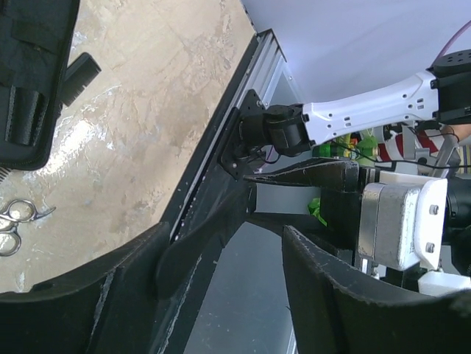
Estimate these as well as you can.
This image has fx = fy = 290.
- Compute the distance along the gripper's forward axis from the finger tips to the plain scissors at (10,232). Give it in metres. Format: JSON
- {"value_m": 0.068}
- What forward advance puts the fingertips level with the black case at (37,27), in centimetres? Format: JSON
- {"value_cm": 22.4}
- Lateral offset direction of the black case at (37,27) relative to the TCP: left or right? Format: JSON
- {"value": "left"}
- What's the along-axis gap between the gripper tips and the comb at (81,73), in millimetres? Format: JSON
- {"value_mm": 237}
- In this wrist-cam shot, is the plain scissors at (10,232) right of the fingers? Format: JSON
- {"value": false}
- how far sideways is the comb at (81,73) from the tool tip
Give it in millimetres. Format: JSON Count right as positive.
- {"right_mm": -178}
